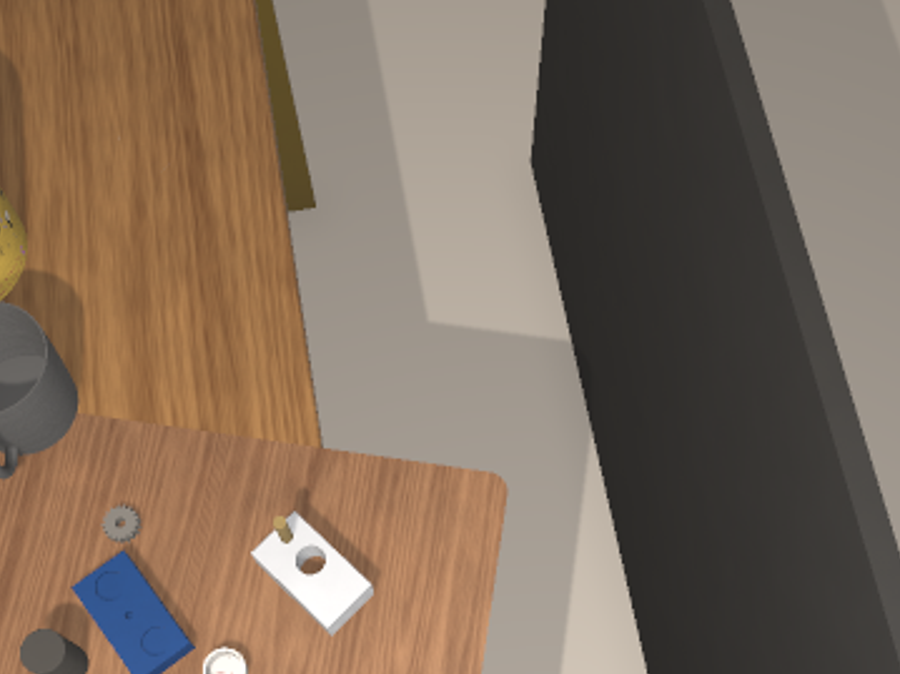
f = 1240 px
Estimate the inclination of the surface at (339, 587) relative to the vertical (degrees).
89°

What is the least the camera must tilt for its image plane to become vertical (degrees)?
65°

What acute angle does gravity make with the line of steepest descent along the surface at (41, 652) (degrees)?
90°

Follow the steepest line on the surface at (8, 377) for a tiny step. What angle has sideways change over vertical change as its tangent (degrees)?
89°

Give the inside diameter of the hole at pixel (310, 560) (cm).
2.4 cm

